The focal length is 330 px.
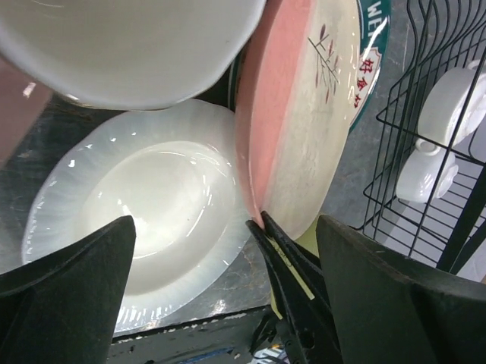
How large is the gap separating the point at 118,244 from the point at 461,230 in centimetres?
36.0

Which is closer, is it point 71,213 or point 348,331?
point 348,331

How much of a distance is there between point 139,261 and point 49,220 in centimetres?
10.1

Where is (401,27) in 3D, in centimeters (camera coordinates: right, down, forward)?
(18.0, -17.6, 38.0)

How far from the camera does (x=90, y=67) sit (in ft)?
0.29

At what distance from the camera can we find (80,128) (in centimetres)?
19.3

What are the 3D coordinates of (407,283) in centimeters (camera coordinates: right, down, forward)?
(3.8, 2.4, 7.7)

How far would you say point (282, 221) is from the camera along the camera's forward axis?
0.921 feet

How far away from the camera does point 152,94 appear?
0.309 feet

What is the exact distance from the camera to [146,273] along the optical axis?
25.8cm

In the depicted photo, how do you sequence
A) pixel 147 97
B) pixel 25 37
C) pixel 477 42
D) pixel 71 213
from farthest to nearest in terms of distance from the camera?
pixel 477 42
pixel 71 213
pixel 147 97
pixel 25 37

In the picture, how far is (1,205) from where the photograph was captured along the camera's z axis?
182 millimetres

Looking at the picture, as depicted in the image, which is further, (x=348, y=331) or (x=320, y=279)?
(x=320, y=279)

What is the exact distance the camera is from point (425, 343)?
0.228 feet

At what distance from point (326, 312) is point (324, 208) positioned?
285 millimetres

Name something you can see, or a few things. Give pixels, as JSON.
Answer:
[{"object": "white mug", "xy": [114, 37]}]

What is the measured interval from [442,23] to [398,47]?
0.10 m

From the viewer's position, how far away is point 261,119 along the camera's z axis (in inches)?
8.44
